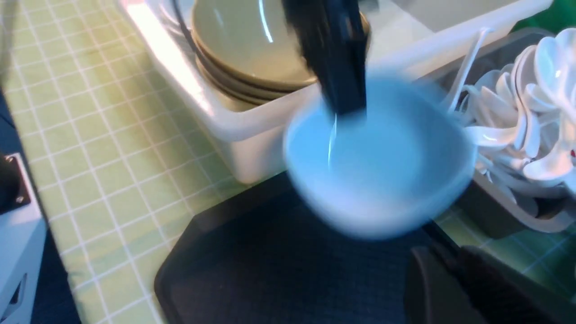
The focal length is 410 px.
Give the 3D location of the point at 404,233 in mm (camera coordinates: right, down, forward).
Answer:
(129, 77, 486)

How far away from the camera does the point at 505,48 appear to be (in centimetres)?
55.9

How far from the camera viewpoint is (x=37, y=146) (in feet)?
1.750

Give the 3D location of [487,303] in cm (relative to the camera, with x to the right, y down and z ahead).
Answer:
(3.8, 2.7, 8.2)

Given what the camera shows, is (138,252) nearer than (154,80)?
Yes

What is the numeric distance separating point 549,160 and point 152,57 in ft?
1.453

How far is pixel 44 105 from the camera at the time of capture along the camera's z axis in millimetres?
576

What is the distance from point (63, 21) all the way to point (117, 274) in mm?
490

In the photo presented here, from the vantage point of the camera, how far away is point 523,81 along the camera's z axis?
1.545 ft

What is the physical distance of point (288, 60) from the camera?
0.574 m

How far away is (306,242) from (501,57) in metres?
0.369

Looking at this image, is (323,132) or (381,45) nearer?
(323,132)

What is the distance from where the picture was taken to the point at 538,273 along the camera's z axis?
1.530 ft

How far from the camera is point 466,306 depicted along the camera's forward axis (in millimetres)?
81

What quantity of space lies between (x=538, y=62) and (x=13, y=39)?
0.760 m

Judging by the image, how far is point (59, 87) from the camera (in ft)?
1.972

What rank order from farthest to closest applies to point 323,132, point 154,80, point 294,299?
point 154,80 → point 294,299 → point 323,132

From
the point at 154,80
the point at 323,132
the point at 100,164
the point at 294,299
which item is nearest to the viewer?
the point at 323,132

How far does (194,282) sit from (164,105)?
27.7cm

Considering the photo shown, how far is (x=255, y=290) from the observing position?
1.428 ft

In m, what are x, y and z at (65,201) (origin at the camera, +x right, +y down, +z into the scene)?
(-0.274, 0.038, 0.489)

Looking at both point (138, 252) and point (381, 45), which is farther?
point (381, 45)

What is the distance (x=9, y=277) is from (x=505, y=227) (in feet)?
1.840
